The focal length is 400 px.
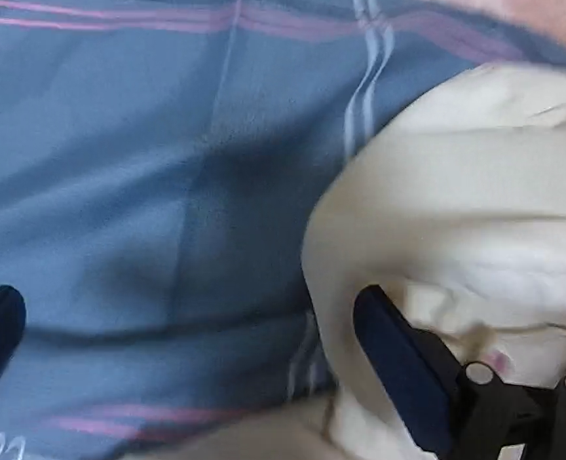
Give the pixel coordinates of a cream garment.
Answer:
(502, 183)

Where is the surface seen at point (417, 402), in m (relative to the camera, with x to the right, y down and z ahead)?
(0.032, 0.039, 0.082)

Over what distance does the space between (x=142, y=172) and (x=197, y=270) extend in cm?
6.1

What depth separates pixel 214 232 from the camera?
212 millimetres

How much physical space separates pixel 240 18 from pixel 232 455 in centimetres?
25.8

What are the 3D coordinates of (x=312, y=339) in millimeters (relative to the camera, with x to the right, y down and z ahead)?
(17, 58, 209)

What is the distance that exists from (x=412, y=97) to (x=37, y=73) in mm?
249

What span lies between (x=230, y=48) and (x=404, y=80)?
0.388 ft

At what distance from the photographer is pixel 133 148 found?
209 mm

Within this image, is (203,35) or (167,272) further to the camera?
(203,35)

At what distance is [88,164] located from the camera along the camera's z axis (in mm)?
204

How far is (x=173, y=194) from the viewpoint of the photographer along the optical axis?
0.210 meters

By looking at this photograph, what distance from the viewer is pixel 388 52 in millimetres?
253

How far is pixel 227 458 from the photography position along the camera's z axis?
16.9cm

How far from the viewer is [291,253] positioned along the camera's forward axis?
0.218m

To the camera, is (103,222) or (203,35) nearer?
(103,222)

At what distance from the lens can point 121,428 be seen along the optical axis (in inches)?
6.95

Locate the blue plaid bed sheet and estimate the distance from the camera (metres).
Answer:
[90, 151], 0.206 metres

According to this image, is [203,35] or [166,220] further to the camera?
[203,35]
